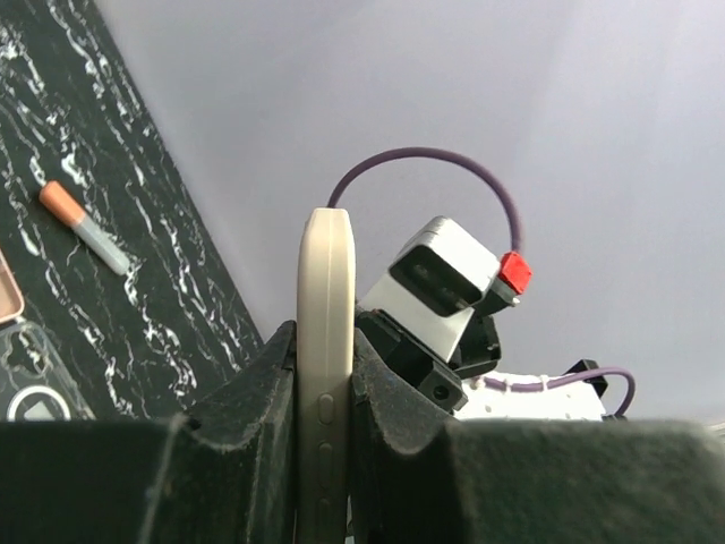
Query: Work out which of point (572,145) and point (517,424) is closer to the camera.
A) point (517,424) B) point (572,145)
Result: A) point (517,424)
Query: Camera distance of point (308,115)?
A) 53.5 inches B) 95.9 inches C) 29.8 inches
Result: C) 29.8 inches
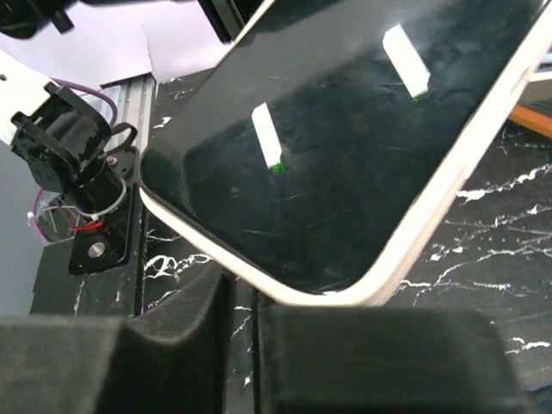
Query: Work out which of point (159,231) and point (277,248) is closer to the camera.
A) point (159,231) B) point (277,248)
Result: B) point (277,248)
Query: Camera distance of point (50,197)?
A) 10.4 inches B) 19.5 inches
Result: B) 19.5 inches
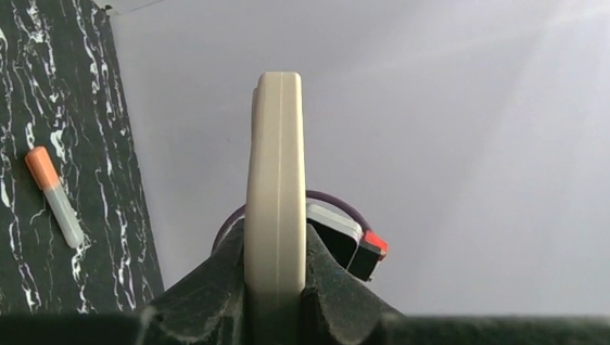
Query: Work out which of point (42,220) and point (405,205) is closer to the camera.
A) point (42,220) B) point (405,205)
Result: A) point (42,220)
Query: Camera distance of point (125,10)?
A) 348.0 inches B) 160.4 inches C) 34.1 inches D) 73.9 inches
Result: C) 34.1 inches
